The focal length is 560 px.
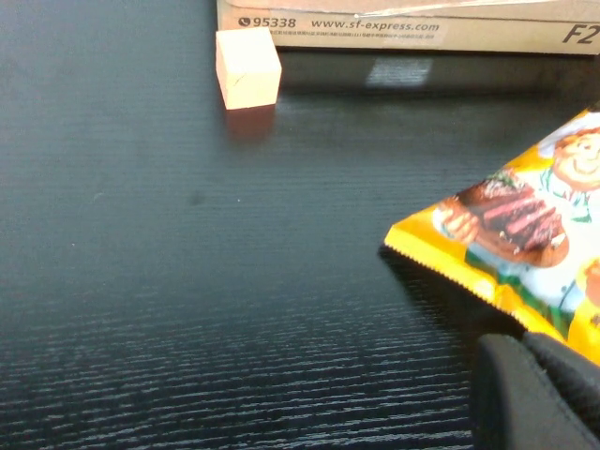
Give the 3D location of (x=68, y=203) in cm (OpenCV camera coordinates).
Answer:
(-13.6, -1.7, 34.0)

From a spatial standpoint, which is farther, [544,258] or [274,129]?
[274,129]

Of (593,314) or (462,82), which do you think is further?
(462,82)

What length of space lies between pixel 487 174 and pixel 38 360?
299mm

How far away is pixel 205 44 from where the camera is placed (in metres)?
0.411

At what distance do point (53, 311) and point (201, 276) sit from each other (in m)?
0.080

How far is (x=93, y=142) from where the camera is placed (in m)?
0.362

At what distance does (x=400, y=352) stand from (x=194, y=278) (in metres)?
0.126

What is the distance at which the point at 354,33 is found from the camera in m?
0.404

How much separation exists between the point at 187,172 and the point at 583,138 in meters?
0.236

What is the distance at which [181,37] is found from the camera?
0.411 metres

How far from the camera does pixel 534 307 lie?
0.985ft

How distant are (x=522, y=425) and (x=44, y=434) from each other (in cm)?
26.5

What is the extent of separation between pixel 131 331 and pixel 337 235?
133mm

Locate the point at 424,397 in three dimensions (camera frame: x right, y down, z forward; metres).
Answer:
(0.070, 0.091, 0.313)

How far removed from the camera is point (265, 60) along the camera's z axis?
361mm

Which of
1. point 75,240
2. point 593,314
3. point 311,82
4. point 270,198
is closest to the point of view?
point 593,314

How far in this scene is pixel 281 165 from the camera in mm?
371

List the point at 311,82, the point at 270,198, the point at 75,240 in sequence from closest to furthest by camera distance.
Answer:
1. the point at 75,240
2. the point at 270,198
3. the point at 311,82

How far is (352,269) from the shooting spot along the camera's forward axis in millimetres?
343

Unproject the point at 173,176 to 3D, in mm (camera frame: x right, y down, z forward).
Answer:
(-77, -35, 357)

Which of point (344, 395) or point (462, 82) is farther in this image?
point (462, 82)

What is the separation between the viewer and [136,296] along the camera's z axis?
1.046ft
